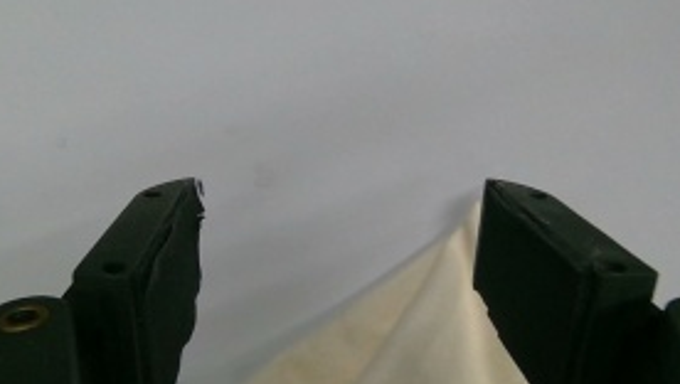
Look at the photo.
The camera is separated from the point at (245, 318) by fifteen centimetres.
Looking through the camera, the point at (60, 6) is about eighteen centimetres away.
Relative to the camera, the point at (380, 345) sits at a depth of fifteen centimetres.
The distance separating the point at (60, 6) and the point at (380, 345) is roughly sixteen centimetres.
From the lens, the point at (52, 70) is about seventeen centimetres away.
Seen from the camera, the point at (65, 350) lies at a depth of six centimetres.
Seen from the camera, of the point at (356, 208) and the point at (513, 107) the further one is the point at (513, 107).
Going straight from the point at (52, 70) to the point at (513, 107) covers sixteen centimetres.
